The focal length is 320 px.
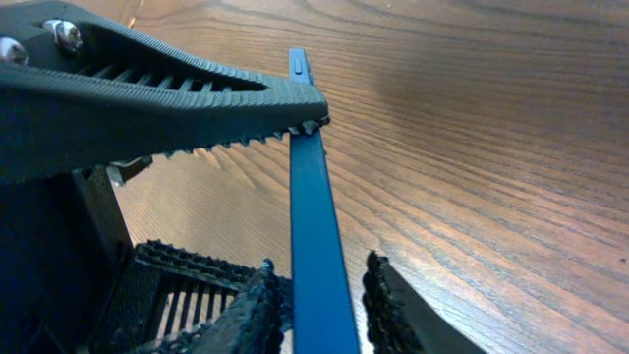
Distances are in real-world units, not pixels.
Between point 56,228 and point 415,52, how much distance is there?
0.288 m

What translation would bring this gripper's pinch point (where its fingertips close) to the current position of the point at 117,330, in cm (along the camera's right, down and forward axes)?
(-7.1, 2.2, 2.1)

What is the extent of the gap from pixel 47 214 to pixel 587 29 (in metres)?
0.315

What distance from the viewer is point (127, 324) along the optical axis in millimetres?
118

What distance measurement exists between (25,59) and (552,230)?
26.2cm

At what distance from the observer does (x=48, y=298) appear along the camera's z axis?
3.91 inches

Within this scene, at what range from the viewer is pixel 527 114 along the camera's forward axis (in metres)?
0.226

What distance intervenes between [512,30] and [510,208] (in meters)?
0.138

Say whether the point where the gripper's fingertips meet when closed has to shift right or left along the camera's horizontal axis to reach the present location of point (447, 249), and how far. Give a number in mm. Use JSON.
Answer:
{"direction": "right", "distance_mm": 102}

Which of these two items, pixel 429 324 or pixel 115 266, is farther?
pixel 115 266

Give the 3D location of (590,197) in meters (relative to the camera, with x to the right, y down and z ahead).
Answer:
(0.173, 0.013, 0.196)

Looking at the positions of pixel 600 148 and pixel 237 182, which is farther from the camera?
pixel 237 182

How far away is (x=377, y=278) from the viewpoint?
83 mm

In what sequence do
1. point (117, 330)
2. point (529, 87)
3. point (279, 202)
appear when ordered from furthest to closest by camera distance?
point (279, 202) > point (529, 87) > point (117, 330)

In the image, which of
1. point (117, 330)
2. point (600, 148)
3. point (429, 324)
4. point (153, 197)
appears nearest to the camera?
point (429, 324)

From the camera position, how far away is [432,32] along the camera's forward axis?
28.2 centimetres

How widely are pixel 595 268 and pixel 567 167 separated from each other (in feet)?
0.207

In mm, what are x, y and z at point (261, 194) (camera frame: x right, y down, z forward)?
(-56, 21, 364)

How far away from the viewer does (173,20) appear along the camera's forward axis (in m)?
0.609

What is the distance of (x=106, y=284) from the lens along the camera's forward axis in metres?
0.124

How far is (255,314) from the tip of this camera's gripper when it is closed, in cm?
2.5

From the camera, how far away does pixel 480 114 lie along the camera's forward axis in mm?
244

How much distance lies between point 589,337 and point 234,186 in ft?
1.121

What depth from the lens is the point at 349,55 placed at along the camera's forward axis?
333 millimetres

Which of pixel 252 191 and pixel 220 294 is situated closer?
pixel 220 294

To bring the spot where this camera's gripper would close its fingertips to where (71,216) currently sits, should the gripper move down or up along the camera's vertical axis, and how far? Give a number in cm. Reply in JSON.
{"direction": "up", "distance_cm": 2.1}

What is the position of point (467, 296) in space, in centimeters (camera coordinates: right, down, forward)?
(11.0, 8.5, 22.3)
